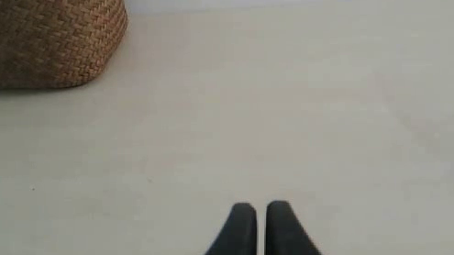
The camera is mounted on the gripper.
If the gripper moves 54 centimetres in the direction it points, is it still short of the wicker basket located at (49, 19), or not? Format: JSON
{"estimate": false}
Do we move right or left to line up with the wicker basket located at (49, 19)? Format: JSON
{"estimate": "left"}
